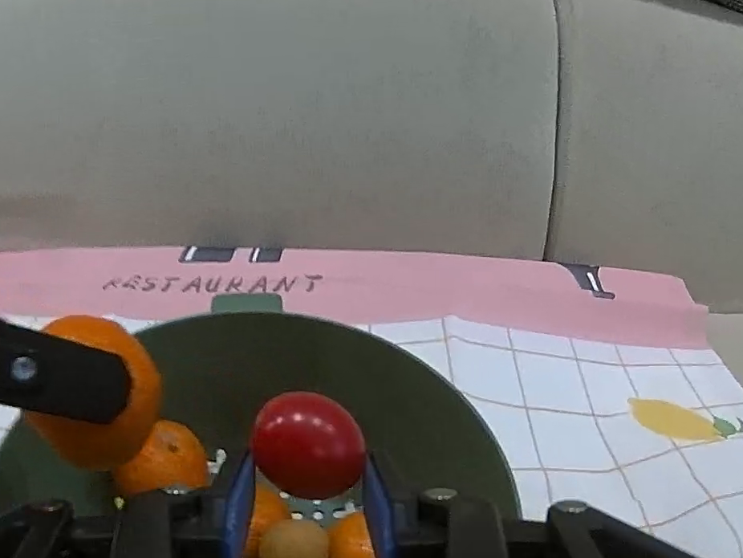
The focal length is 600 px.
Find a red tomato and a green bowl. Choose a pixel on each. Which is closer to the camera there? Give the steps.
Red tomato: pixel (309, 443), depth ≈ 13.5 cm
Green bowl: pixel (220, 364), depth ≈ 27.6 cm
Compare the depths: 13.5 < 27.6
Answer: red tomato
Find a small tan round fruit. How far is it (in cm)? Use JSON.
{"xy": [295, 545], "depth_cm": 22.0}
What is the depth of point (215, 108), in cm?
47.7
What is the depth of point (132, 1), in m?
0.47
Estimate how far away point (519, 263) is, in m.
0.47
